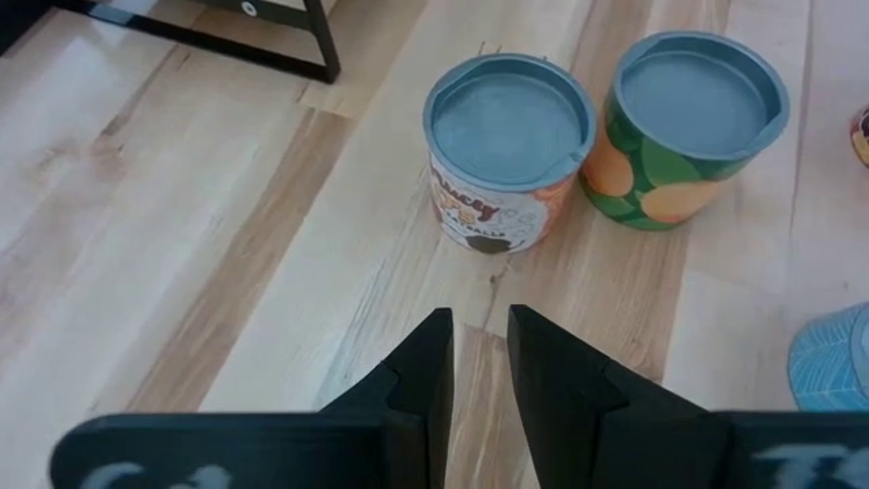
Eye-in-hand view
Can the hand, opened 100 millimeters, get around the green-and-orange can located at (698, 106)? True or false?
true

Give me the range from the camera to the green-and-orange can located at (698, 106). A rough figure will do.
Depth: 17 centimeters.

